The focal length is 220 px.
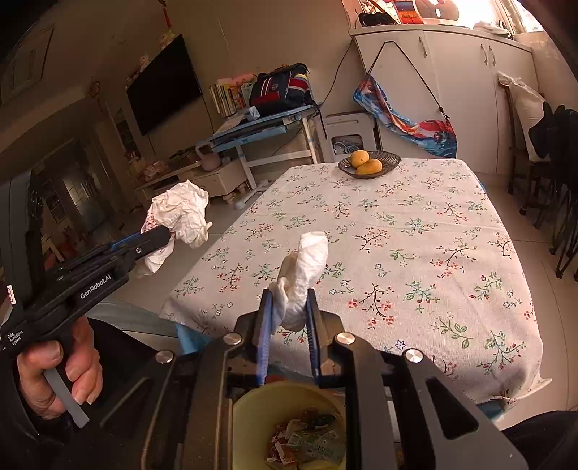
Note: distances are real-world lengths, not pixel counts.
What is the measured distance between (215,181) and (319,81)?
3.578 ft

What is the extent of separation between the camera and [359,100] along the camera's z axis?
998mm

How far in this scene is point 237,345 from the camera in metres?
0.07

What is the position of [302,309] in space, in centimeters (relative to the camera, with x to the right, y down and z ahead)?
(0.7, 3.4, 10.8)

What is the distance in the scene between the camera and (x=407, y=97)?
35.29 inches

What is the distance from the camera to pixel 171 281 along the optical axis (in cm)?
117.8

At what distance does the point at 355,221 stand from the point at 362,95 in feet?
3.41

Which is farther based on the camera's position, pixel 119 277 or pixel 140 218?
pixel 140 218

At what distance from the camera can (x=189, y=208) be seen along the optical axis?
178 mm

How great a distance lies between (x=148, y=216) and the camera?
0.559 ft

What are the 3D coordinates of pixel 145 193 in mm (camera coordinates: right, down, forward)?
(-1732, -592, 2212)

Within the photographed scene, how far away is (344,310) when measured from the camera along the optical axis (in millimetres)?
215

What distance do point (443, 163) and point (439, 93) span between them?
34.20 inches

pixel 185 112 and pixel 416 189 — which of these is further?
pixel 185 112

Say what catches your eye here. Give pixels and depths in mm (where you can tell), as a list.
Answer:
- yellow trash bin (289, 427): 375 mm
- twisted white tissue (302, 275)

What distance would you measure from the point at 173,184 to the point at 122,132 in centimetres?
172.4

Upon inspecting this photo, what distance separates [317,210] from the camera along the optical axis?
0.40 meters

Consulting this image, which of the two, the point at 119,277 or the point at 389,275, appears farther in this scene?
the point at 389,275
